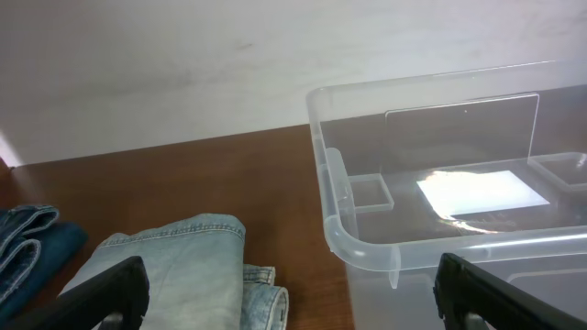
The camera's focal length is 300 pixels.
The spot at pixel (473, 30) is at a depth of 56 centimeters.
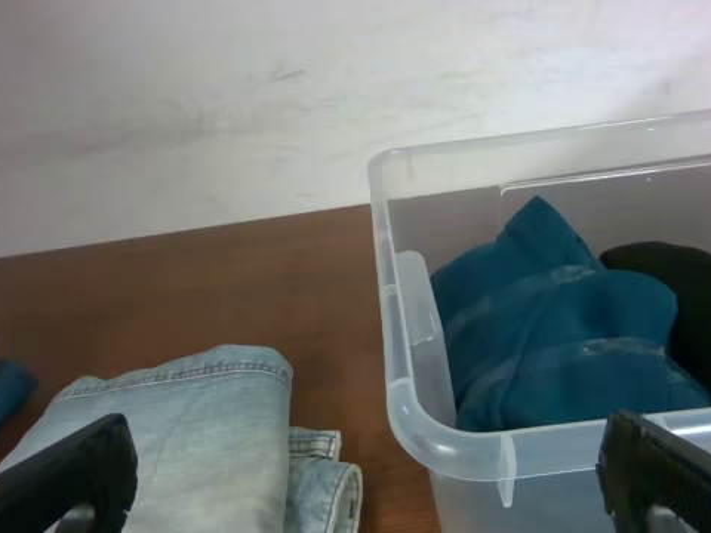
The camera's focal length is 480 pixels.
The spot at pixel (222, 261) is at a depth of 54 centimeters.
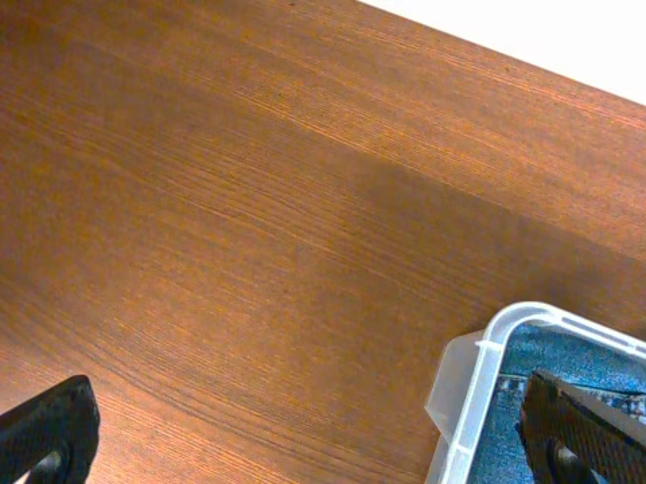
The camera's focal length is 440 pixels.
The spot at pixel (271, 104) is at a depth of 41 centimeters.
